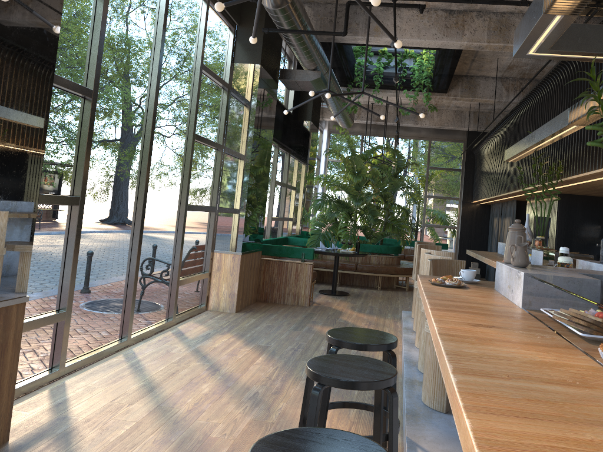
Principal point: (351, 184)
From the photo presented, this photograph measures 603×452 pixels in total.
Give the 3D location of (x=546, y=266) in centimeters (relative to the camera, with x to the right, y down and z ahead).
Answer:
(101, 43, 271)

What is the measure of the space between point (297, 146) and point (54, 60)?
26.1 ft

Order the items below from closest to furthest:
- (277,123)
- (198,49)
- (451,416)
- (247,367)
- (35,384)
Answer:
(451,416) → (35,384) → (247,367) → (198,49) → (277,123)

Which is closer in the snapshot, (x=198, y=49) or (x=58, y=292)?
(x=58, y=292)

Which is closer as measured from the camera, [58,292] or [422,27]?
[58,292]

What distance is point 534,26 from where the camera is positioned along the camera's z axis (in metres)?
2.40

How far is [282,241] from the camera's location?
10258mm

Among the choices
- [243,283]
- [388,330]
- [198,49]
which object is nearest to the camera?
[198,49]

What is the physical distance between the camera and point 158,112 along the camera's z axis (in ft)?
16.9

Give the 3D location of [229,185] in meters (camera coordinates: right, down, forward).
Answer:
(-1.60, 0.01, 6.87)

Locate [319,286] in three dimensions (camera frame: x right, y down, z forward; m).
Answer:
(-0.60, 1.94, 9.91)

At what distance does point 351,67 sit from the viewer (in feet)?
32.1

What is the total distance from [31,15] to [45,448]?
2.30 m

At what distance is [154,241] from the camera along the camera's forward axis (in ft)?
17.4

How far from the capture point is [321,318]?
22.7 feet

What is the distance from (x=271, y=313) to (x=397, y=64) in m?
5.89

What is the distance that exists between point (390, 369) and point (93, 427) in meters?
1.94

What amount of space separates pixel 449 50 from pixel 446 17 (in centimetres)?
66

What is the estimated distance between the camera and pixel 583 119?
4.22m

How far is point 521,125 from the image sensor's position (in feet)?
29.8

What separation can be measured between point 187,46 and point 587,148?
4479 mm

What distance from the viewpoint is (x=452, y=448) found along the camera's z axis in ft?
9.48

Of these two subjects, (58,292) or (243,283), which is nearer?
(58,292)
